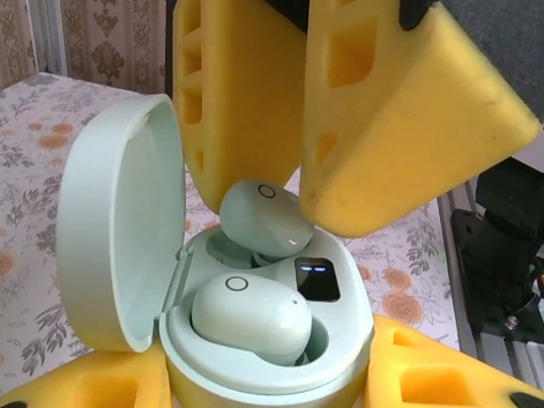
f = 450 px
Report the point-to-point distance between the small lit panel at pixel [315, 276] and the spot at pixel [31, 334]. Give it in millimetres.
=> Best guess: 358 mm.
I want to know how far the spot at pixel [89, 147] is from the spot at pixel [163, 214]. Give it in millimetres.
=> Roughly 30 mm in a straight line.
please estimate depth for the small lit panel at pixel [315, 276]
Give it in millimetres.
=> 90 mm or so.
please estimate depth for the spot at pixel [129, 372]
Give it in millimetres.
=> Estimated at 69 mm.
How far does the spot at pixel [484, 369] lie from the point of view of this shot in millimetres?
=> The depth is 70 mm.
Please identify which of the spot at pixel [150, 227] and the spot at pixel [89, 147] is nearest the camera.
=> The spot at pixel [89, 147] sits closer.
